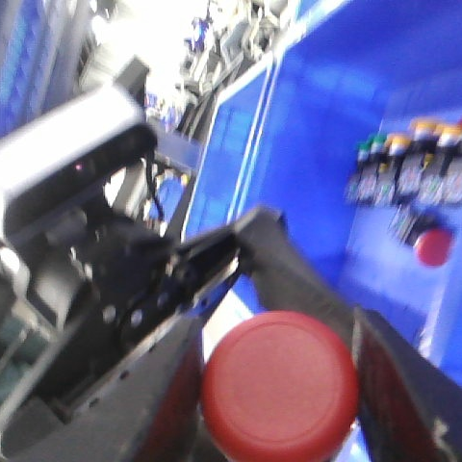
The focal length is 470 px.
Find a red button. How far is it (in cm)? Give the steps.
Position in the image: (279, 387)
Edge pixels: (203, 386), (357, 386)
Span in pixels = 357 - 203 = 154 px
Actual span: about 3.3 cm
Distance from the camera = focal length * actual span / span in pixels = 470 * 3.3 / 154 = 10.1 cm
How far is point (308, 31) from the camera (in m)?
0.520
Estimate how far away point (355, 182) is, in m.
0.614
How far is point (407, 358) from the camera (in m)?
0.089
